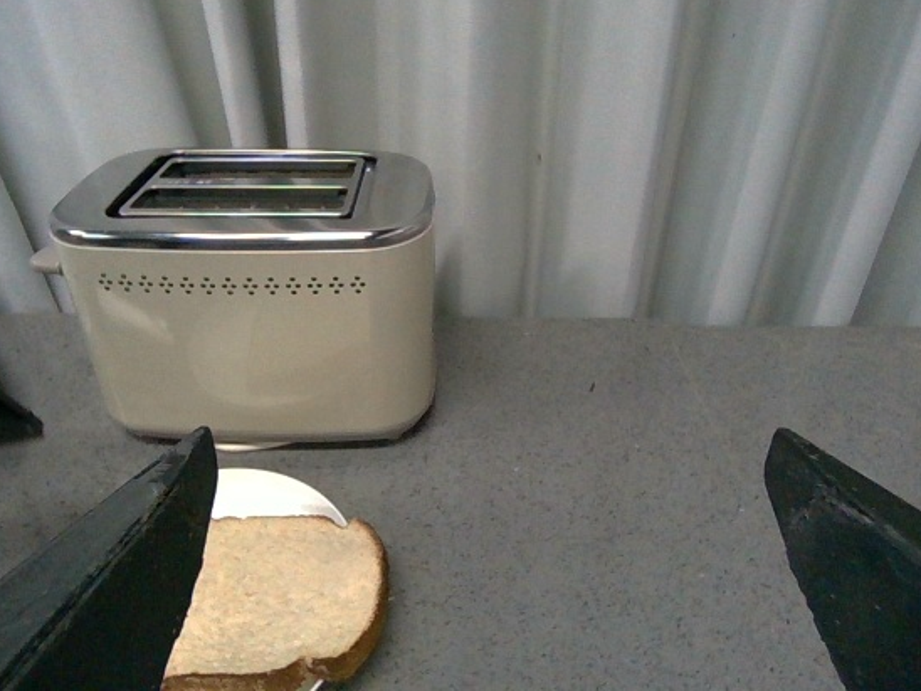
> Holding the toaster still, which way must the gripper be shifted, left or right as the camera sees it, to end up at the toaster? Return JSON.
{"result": "left"}
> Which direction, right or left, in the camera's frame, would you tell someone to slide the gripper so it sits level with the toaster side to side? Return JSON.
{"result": "left"}
